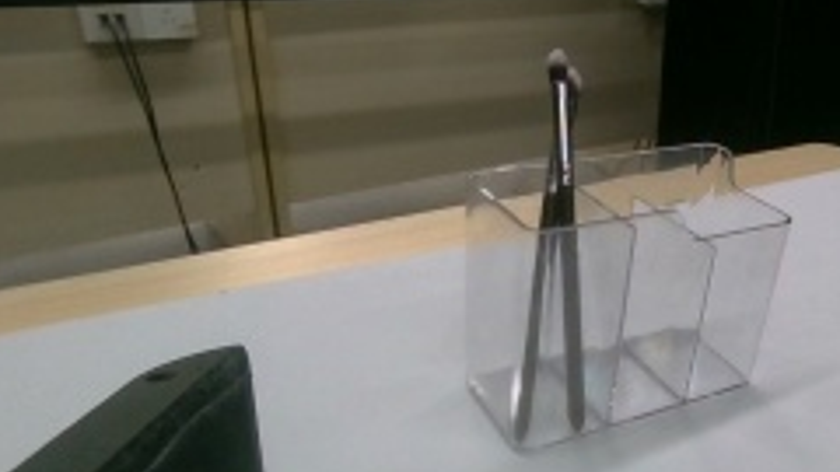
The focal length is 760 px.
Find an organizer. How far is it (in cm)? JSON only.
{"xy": [642, 284], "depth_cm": 29.2}
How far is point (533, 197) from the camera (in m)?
0.313
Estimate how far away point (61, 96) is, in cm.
121.9
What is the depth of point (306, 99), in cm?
147.0
